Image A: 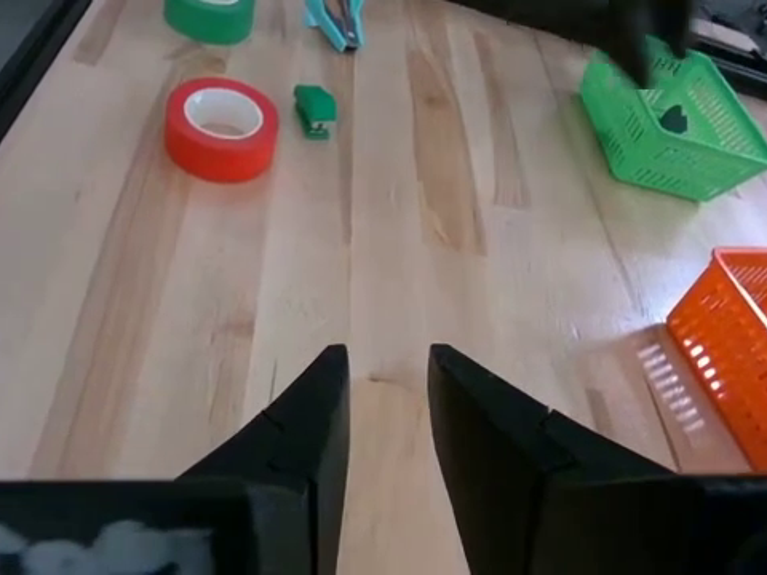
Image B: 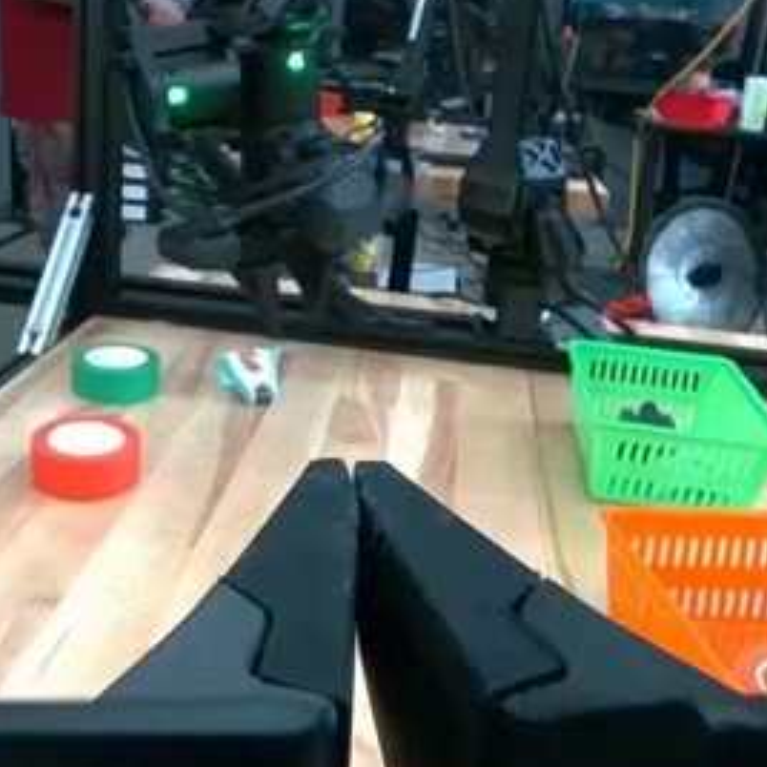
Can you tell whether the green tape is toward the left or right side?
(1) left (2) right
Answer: (1) left
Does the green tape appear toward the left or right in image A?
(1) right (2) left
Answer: (2) left
